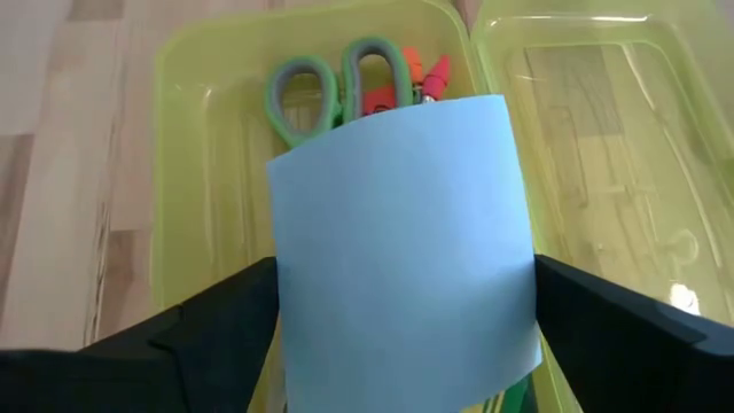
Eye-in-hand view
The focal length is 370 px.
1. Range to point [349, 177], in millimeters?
86 millimeters
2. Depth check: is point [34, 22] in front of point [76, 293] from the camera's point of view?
No
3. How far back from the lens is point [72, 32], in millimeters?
210 millimeters
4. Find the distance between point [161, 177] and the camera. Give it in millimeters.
186 millimeters
